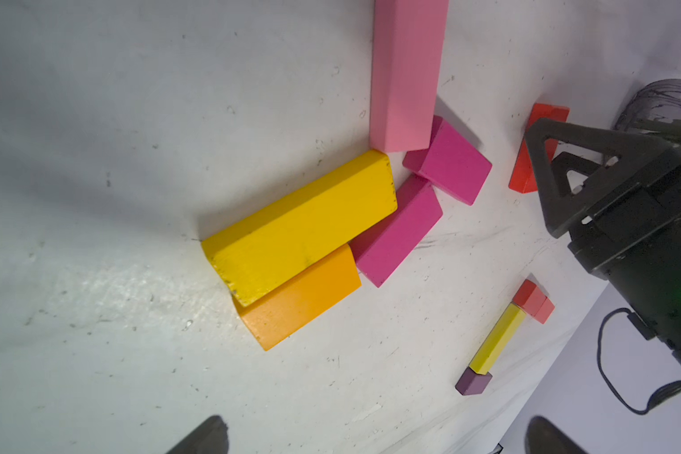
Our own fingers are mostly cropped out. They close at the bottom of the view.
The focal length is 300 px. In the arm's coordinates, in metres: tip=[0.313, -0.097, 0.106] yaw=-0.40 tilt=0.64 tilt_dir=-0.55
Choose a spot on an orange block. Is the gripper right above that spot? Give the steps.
Orange block: pixel (326, 282)
Where the gripper would land: (290, 304)
Offset right in the picture ~ 0.020 m
Offset up in the picture ~ 0.004 m
Picture right, in the arm's axes = (cos(yaw), sin(yaw)) = (cos(-0.40), sin(-0.40)) = (0.921, -0.389)
Picture up, in the arm's axes = (-sin(yaw), cos(yaw)) = (0.389, 0.921)
Move = offset right * picture right + offset up * picture up = 0.020 * (0.921, -0.389) + 0.004 * (0.389, 0.921) = (0.020, -0.004) m
Goal = tip + move = (0.313, -0.097) + (0.020, -0.004) = (0.333, -0.101) m
Length of the move = sqrt(0.020**2 + (-0.004)**2) = 0.02040 m
Lined up (within 0.02 m)? 0.02040 >= 0.02, so no
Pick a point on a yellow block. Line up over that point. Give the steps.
Yellow block: pixel (257, 253)
Where the gripper would land: (290, 304)
Offset right in the picture ~ -0.009 m
Offset up in the picture ~ 0.031 m
Picture right, in the arm's axes = (cos(yaw), sin(yaw)) = (cos(-0.40), sin(-0.40)) = (0.921, -0.389)
Picture up, in the arm's axes = (-sin(yaw), cos(yaw)) = (0.389, 0.921)
Move = offset right * picture right + offset up * picture up = -0.009 * (0.921, -0.389) + 0.031 * (0.389, 0.921) = (0.004, 0.032) m
Goal = tip + move = (0.313, -0.097) + (0.004, 0.032) = (0.317, -0.065) m
Length of the move = sqrt(0.004**2 + 0.032**2) = 0.032 m
Lined up already (within 0.02 m)? 0.032 >= 0.02, so no
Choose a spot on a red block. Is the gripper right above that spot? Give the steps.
Red block: pixel (521, 184)
Where the gripper would land: (290, 304)
Offset right in the picture ~ 0.189 m
Offset up in the picture ~ 0.020 m
Picture right, in the arm's axes = (cos(yaw), sin(yaw)) = (cos(-0.40), sin(-0.40)) = (0.921, -0.389)
Picture up, in the arm's axes = (-sin(yaw), cos(yaw)) = (0.389, 0.921)
Move = offset right * picture right + offset up * picture up = 0.189 * (0.921, -0.389) + 0.020 * (0.389, 0.921) = (0.182, -0.055) m
Goal = tip + move = (0.313, -0.097) + (0.182, -0.055) = (0.495, -0.152) m
Length of the move = sqrt(0.182**2 + (-0.055)**2) = 0.190 m
Lined up (within 0.02 m)? 0.190 >= 0.02, so no
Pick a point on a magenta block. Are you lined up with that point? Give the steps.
Magenta block: pixel (450, 164)
Where the gripper would land: (290, 304)
Offset right in the picture ~ 0.101 m
Offset up in the picture ~ 0.048 m
Picture right, in the arm's axes = (cos(yaw), sin(yaw)) = (cos(-0.40), sin(-0.40)) = (0.921, -0.389)
Picture up, in the arm's axes = (-sin(yaw), cos(yaw)) = (0.389, 0.921)
Move = offset right * picture right + offset up * picture up = 0.101 * (0.921, -0.389) + 0.048 * (0.389, 0.921) = (0.112, 0.005) m
Goal = tip + move = (0.313, -0.097) + (0.112, 0.005) = (0.425, -0.092) m
Length of the move = sqrt(0.112**2 + 0.005**2) = 0.112 m
Lined up (within 0.02 m)? 0.112 >= 0.02, so no
